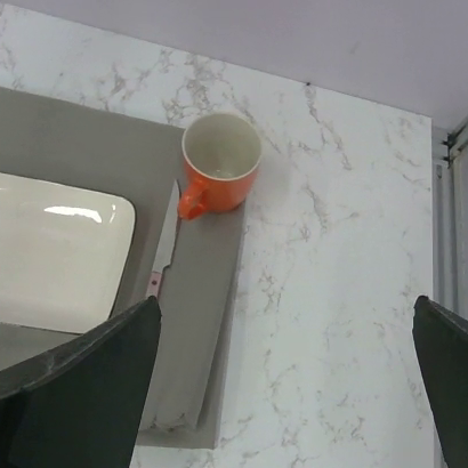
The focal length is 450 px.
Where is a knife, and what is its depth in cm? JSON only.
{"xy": [164, 249], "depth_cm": 49.9}
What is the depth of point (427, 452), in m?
0.494
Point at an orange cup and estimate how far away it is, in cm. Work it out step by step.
Location: (220, 144)
Edges: (218, 211), (223, 113)
Size in pixels = √((223 - 218)² + (211 - 113)²) = 98 px
Actual size ≈ 10.7 cm
Distance from the camera = focal length × actual size / size in pixels = 450 × 10.7 / 98 = 49.1 cm
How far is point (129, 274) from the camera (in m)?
0.481
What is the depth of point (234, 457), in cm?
44.7
